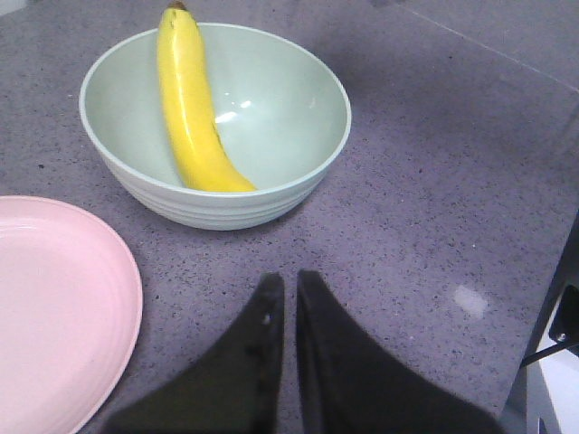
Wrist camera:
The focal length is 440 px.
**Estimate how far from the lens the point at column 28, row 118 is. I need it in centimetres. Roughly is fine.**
about 41 centimetres

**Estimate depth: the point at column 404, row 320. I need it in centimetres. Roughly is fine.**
about 35 centimetres

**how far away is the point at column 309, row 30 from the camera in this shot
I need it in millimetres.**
about 591 millimetres

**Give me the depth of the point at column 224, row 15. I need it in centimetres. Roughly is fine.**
about 58 centimetres

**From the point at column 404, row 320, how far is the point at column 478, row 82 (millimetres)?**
about 368 millimetres

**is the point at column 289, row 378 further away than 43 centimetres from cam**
no

